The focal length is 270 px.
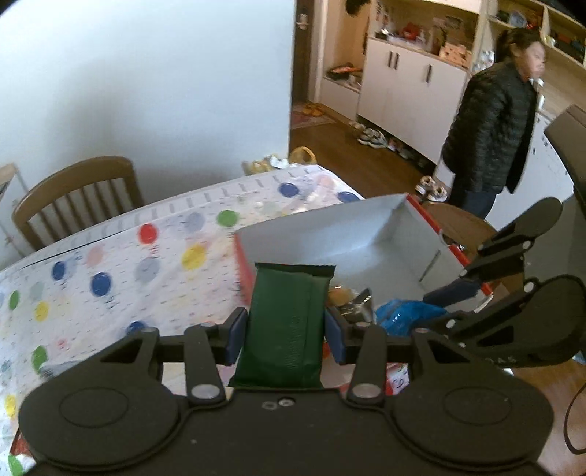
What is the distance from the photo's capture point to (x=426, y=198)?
177.4 centimetres

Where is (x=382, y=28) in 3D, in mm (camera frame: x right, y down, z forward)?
(807, -1902, 1665)

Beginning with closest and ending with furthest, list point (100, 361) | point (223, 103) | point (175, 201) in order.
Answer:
point (100, 361) → point (175, 201) → point (223, 103)

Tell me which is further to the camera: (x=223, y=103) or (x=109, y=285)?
(x=223, y=103)

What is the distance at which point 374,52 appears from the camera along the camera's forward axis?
1764 mm

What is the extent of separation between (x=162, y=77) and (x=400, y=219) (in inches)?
38.03

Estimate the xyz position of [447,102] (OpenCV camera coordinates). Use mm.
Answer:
(1101, -1023, 1457)

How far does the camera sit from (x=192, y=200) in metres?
0.52

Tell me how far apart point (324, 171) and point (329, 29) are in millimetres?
2553

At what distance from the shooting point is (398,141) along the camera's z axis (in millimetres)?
2125

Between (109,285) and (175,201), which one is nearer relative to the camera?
(109,285)

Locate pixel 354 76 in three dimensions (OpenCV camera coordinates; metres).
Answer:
(0.634, -1.655, 2.176)

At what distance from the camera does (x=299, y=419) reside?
5.3 centimetres

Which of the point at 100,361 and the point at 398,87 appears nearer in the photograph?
the point at 100,361

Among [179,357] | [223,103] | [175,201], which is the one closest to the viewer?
[179,357]

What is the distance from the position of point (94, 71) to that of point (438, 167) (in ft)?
7.04

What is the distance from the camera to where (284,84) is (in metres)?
1.07

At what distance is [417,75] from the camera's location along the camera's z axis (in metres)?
1.55

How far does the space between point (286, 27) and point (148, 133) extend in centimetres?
72.6

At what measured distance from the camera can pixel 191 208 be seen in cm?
50.3

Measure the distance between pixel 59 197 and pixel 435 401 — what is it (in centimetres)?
91.8

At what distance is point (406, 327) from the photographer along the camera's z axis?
0.676 feet

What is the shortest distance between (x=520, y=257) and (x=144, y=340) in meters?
0.23
